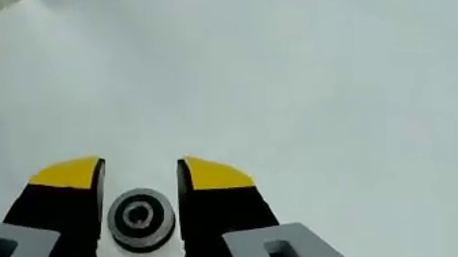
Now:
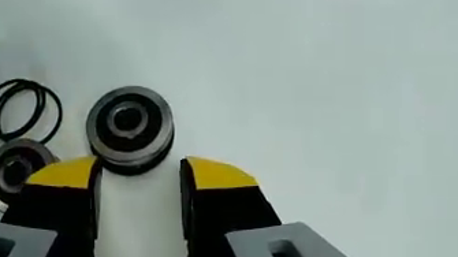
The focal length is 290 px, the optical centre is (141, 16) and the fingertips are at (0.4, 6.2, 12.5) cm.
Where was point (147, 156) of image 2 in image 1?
[156, 238]
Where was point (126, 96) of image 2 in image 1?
[136, 197]
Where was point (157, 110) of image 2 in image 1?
[160, 206]
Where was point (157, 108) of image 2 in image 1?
[160, 205]
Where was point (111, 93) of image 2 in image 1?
[124, 194]
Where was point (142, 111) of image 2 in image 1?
[149, 208]
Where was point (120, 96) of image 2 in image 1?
[131, 197]
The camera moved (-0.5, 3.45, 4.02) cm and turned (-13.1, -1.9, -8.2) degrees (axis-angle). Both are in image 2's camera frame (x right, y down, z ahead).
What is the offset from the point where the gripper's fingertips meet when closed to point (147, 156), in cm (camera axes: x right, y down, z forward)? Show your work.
In image 1: (156, 238)
Lens distortion: too large to triangulate
Depth ~ 11.8 cm
Right of the camera ~ 0.3 cm
Down from the camera ~ 6.2 cm
From the fingertips = (right, down, depth) - fingertips = (0.3, 6.2, 11.8) - (0.4, 6.2, 12.5) = (-0.1, 0.0, -0.7) cm
Would the fingertips close on that exact spot? yes
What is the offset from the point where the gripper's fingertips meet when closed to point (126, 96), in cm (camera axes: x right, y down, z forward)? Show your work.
In image 1: (136, 197)
Lens distortion: too large to triangulate
Depth ~ 14.0 cm
Right of the camera ~ -0.8 cm
Down from the camera ~ 4.0 cm
From the fingertips = (right, down, depth) - fingertips = (-0.8, 4.0, 14.0) - (0.4, 6.2, 12.5) = (-1.2, -2.2, 1.5) cm
Would the fingertips close on that exact spot? no
